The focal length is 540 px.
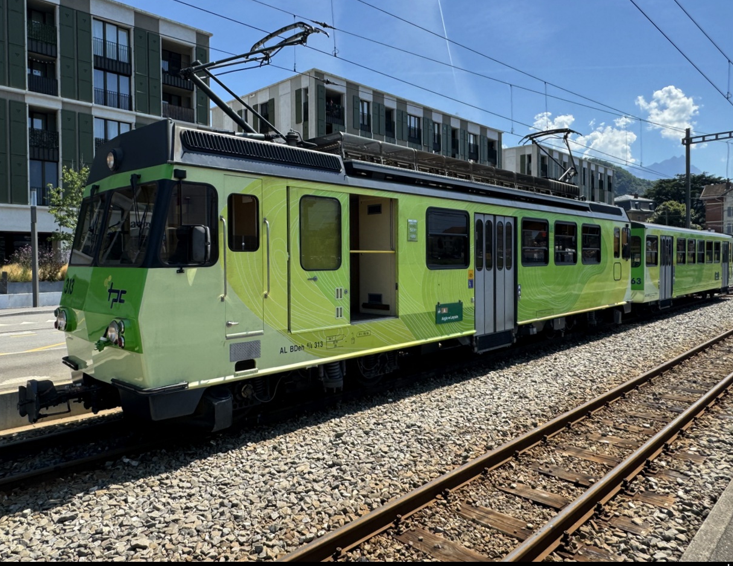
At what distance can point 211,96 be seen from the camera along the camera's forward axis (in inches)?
305

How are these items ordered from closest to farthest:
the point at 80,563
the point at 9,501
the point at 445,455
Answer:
the point at 80,563, the point at 9,501, the point at 445,455

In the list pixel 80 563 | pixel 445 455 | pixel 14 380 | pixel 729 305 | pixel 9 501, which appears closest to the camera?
pixel 80 563

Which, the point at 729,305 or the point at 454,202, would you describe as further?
the point at 729,305

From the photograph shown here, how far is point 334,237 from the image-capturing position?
6955mm

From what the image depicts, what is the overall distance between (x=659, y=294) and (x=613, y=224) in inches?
203

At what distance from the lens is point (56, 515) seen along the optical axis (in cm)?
437

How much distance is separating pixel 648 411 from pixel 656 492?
109 inches

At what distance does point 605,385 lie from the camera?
860 cm

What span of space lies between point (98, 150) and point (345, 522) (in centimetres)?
526

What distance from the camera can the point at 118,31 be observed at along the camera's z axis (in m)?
30.0

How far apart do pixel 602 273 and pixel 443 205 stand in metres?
6.73

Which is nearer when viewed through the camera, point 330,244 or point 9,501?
point 9,501

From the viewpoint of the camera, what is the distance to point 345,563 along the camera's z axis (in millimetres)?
3596

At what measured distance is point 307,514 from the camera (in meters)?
4.37

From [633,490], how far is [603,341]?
853 cm

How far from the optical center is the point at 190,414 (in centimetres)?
584

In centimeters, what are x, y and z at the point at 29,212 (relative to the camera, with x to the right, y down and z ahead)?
(-1709, -359, 2706)

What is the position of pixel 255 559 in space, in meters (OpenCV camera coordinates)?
(-0.77, 1.92, 3.76)

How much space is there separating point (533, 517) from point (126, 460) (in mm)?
3904

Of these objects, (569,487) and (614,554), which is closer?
(614,554)

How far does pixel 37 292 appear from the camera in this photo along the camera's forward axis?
1994 cm

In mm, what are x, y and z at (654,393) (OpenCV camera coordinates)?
(4365, 1674, 8168)
